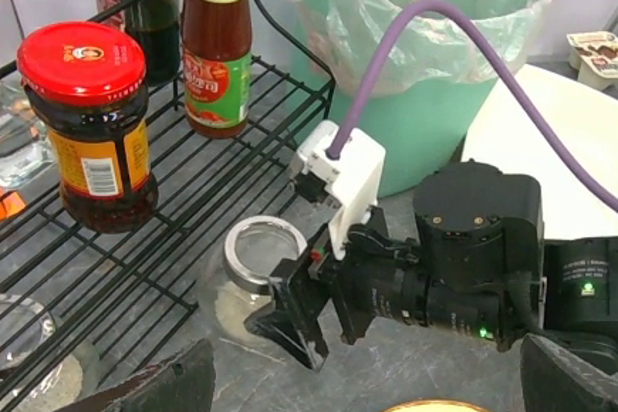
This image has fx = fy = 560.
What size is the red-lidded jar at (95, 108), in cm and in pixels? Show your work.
Actual size ≈ 14.2 cm
Edge pixels: (69, 23), (133, 230)
Apparent size = sqrt((133 - 69)^2 + (230 - 23)^2) = 217 px
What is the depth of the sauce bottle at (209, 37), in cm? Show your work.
Actual size ≈ 5.0 cm
Edge pixels: (182, 37), (250, 37)
Apparent size = 250 - 182 = 68 px
Distance = focal length * actual size / apparent size = 560 * 5.0 / 68 = 41.2 cm
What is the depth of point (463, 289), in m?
0.329
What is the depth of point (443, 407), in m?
0.538
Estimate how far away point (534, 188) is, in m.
0.295
